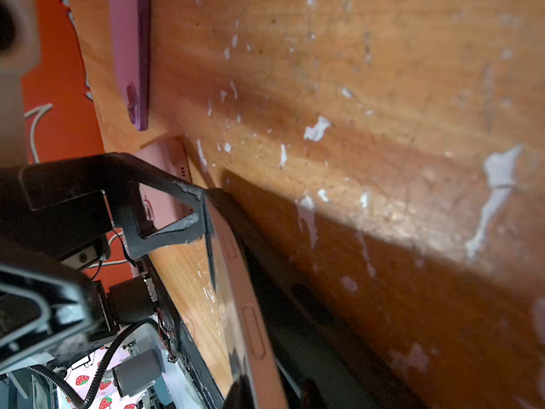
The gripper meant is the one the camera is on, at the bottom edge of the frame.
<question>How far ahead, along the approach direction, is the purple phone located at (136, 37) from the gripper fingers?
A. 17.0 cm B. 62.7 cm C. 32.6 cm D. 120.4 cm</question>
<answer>A.</answer>
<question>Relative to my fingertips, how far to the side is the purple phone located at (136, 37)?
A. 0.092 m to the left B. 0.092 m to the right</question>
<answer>A.</answer>
